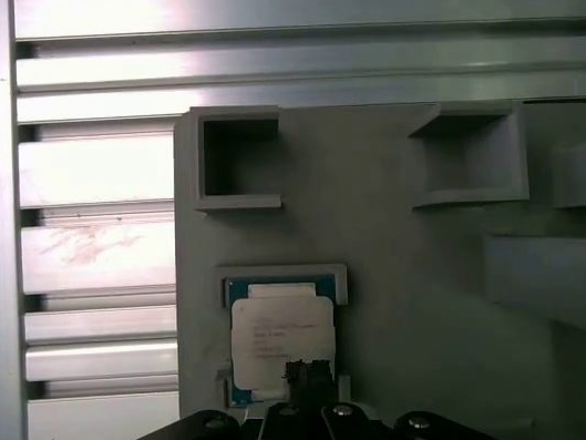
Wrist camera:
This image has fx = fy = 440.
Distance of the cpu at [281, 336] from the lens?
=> approximately 7.3 inches
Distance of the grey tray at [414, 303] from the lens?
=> approximately 8.0 inches
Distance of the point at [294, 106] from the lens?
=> approximately 8.2 inches
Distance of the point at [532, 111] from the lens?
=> approximately 8.3 inches
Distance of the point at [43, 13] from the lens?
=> approximately 7.9 inches
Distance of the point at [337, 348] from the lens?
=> approximately 7.8 inches
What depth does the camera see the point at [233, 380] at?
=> approximately 7.3 inches
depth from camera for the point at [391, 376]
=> approximately 8.0 inches
